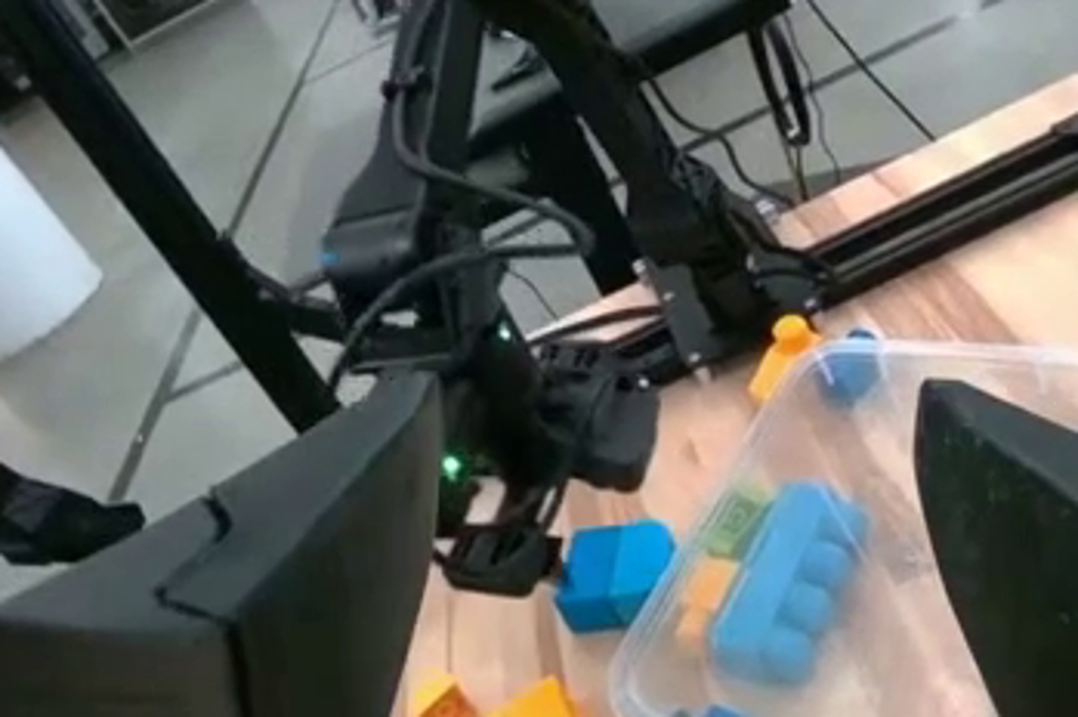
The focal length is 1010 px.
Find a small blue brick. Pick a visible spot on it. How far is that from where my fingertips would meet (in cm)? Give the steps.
Where the fingertips would meet: pixel (685, 414), depth ≈ 10.9 cm
Small blue brick: pixel (776, 616), depth ≈ 59.9 cm
Forward = object depth − fingertip depth = 59.9 − 10.9 = 49.0 cm
Right of the fingertips ≈ 10.2 cm
Down from the fingertips ≈ 20.5 cm
Straight-line distance = √(forward² + right² + down²) = √(49.0² + 10.2² + 20.5²) = 54.1 cm
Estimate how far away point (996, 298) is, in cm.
78.6
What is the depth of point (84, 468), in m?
3.209
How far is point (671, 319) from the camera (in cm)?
90.9
